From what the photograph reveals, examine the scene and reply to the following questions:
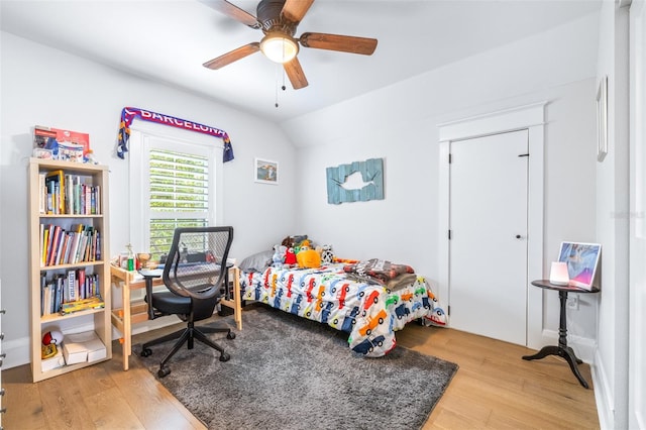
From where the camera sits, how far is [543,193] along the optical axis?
252 centimetres

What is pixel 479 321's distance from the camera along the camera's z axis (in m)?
2.85

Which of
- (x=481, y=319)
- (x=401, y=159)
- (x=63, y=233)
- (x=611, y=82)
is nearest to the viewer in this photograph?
(x=611, y=82)

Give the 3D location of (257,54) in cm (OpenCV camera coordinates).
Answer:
(-58, -142, 251)

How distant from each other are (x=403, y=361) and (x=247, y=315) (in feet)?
6.22

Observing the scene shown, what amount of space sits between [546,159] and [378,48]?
5.83 feet

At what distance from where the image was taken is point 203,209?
3.49 meters

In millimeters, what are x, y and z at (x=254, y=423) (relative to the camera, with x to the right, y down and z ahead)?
(-388, 1188, 1617)

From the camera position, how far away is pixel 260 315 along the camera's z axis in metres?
3.40

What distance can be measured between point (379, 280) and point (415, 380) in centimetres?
90

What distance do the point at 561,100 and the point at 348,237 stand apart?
2.64m

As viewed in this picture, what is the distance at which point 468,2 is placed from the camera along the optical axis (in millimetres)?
1907

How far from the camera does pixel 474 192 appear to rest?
2.89m

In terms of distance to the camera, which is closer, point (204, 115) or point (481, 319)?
point (481, 319)

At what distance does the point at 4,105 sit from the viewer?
88.4 inches

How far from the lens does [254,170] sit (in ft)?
13.3

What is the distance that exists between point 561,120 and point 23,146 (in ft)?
14.8

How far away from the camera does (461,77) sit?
274 centimetres

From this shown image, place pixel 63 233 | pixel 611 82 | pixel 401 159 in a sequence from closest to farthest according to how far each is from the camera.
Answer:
pixel 611 82
pixel 63 233
pixel 401 159

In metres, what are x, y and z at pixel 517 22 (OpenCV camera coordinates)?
(1.44, -1.43, 2.11)

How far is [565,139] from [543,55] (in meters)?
0.73

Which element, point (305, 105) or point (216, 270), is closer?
point (216, 270)
